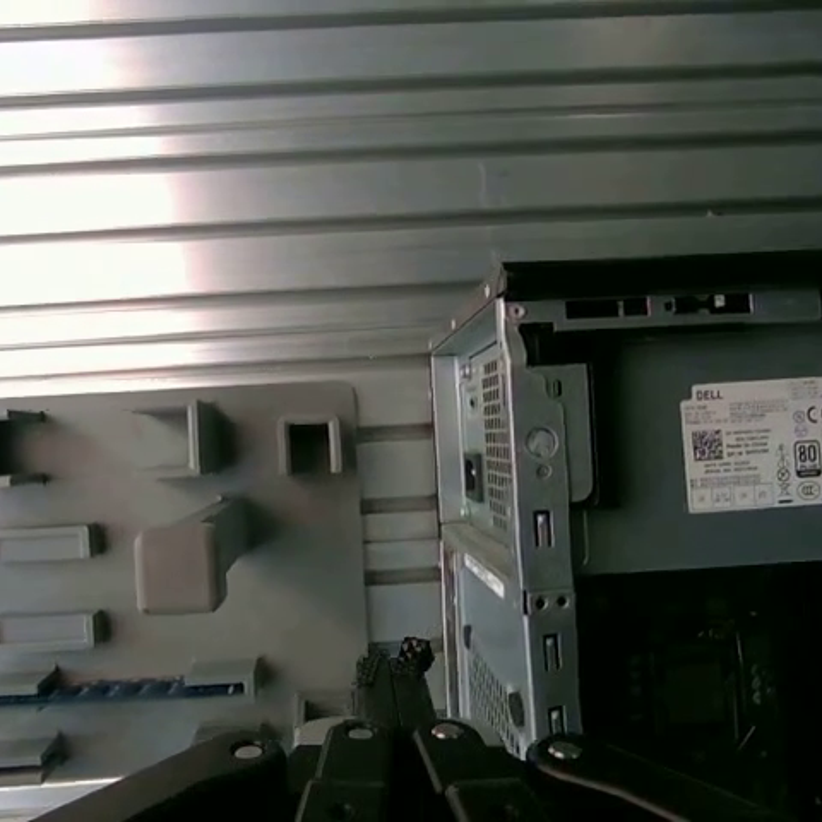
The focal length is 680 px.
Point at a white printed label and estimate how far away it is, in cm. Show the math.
Position in the image: (769, 444)
Endpoints: (788, 381), (796, 504)
Span in the image = sqrt((796 - 788)**2 + (504 - 381)**2) = 123 px
Actual span ~ 4.1 cm
Distance from the camera = focal length * actual span / span in the image = 680 * 4.1 / 123 = 22.7 cm
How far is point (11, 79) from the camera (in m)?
0.38
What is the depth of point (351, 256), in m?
0.38
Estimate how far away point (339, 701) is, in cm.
36.5
